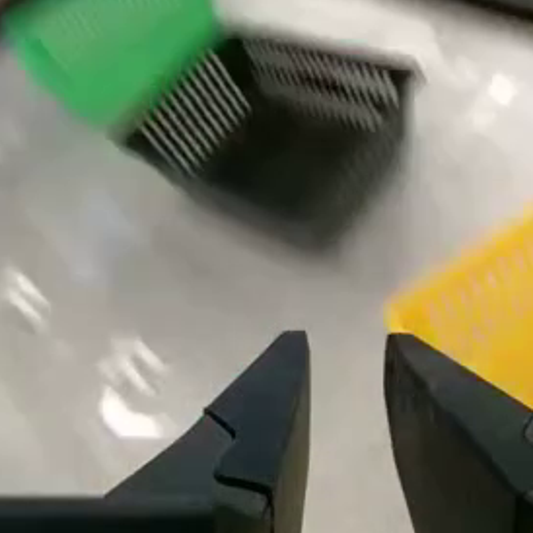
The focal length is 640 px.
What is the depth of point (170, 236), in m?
0.35
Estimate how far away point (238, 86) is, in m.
0.41
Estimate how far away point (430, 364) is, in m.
0.09
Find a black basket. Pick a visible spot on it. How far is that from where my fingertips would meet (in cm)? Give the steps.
Where the fingertips would meet: at (363, 367), depth ≈ 10.9 cm
Black basket: at (273, 131), depth ≈ 37.3 cm
Ahead = object depth - fingertip depth = 37.3 - 10.9 = 26.4 cm
Right of the fingertips ≈ -2.7 cm
Down from the fingertips ≈ -9.4 cm
Straight-line distance = √(ahead² + right² + down²) = √(26.4² + (-2.7)² + (-9.4)²) = 28.2 cm
